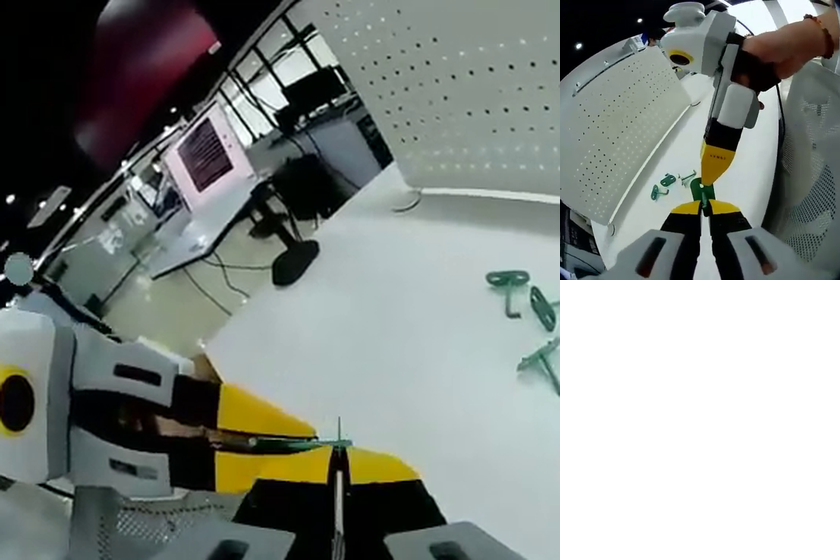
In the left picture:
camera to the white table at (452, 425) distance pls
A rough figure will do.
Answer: 19 cm.
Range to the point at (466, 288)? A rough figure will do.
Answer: 27 cm.
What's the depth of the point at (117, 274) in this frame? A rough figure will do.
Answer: 506 cm.
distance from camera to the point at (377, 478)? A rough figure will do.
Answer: 7 cm.
